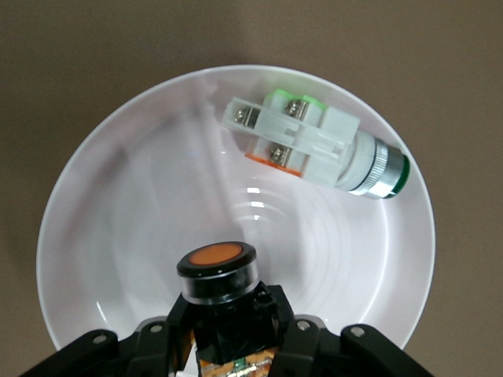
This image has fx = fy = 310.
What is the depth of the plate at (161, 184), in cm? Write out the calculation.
Real span ≈ 17.2 cm
Edge pixels: (46, 207), (430, 206)
Span in pixels = √((430 − 46)² + (207 − 206)²) = 384 px
Depth = focal length × real span ÷ span in pixels = 310 × 17.2 ÷ 384 = 13.9 cm
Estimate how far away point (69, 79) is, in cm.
13.0
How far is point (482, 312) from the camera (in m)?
0.19
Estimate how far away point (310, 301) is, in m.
0.17
